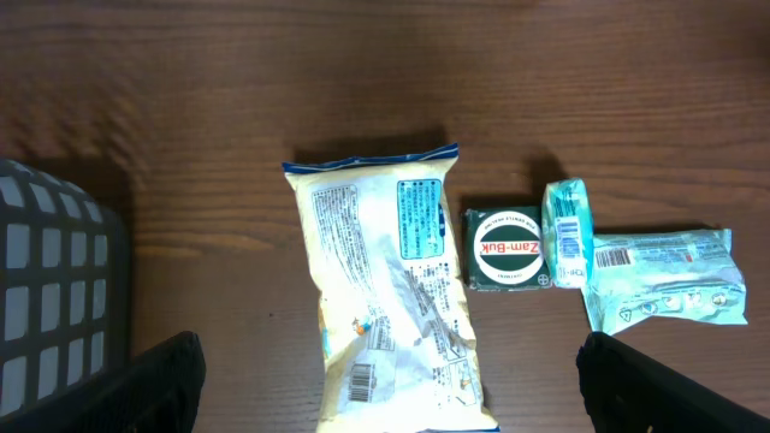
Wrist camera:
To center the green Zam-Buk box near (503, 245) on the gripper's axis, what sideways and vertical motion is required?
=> right 88 mm, then down 78 mm
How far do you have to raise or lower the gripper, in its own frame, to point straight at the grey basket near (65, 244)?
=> down 46 mm
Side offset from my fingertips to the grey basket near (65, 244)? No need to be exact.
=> left 195 mm
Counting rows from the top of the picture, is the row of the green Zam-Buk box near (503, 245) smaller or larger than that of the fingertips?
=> smaller
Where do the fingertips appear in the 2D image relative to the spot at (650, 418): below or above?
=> above
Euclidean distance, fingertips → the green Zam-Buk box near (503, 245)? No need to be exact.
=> 221 mm
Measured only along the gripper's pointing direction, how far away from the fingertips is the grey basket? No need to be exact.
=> 132 mm
